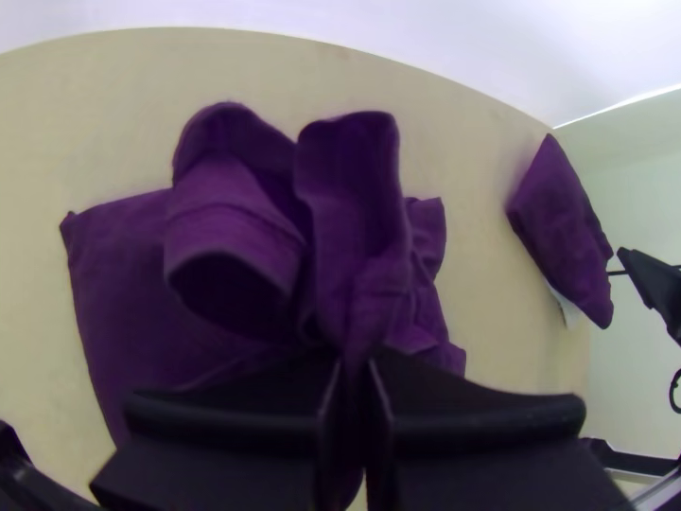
Of the point at (565,140) and the point at (385,208), the camera is closer to the point at (385,208).
Checking the point at (556,20) against the point at (356,179), the one with less depth is the point at (356,179).
From the viewpoint of this photo, the point at (550,30) is 39.8 centimeters away.
Of the point at (557,149) and the point at (550,86), the one farther from the camera is the point at (550,86).
distance from the point at (556,20) to the point at (550,30) is roughly 3.3 centimeters
The 3D distance between the point at (565,140) and the point at (557,149) comes to 77.1 centimeters.
